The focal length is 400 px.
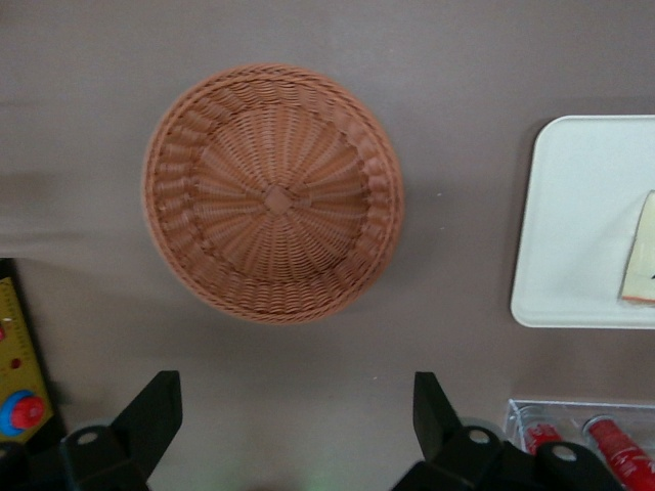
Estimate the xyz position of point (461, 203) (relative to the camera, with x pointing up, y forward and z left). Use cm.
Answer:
(5.8, 48.4, -16.0)

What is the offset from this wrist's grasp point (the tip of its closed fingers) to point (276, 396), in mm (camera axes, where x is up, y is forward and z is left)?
(-164, 426, 67)

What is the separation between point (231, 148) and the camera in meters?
0.467

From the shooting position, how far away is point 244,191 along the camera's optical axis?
48.3 centimetres

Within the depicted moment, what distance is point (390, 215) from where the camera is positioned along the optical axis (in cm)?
44.3

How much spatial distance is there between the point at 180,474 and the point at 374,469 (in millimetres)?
317

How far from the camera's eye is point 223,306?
1.587 feet

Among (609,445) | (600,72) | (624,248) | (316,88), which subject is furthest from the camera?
(609,445)

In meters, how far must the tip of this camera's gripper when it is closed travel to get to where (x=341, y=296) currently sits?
0.308

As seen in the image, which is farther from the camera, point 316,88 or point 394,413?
point 394,413

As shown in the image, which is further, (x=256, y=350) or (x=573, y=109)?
(x=256, y=350)

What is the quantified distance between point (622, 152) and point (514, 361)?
0.968 ft

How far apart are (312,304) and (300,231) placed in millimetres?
90

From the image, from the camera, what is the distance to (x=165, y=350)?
0.574 m

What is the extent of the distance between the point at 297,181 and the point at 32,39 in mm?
340

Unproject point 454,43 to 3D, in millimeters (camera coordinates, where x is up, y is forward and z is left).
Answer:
(226, 430, -136)

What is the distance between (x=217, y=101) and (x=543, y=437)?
0.577 meters

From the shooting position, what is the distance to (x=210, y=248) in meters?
0.506

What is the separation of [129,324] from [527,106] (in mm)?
588

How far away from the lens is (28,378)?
0.556 metres

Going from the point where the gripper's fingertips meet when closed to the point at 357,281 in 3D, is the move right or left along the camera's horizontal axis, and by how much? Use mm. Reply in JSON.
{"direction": "right", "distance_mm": 44}

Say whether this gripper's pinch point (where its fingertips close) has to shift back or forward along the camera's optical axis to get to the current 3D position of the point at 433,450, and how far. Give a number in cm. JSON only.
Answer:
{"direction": "back", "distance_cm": 4.5}

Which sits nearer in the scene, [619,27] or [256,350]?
[619,27]

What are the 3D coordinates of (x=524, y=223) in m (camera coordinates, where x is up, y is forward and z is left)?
(0.034, 0.486, -0.239)

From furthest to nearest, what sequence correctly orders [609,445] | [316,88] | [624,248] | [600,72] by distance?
[609,445]
[624,248]
[600,72]
[316,88]

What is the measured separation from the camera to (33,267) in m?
0.543

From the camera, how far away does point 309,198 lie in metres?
0.479
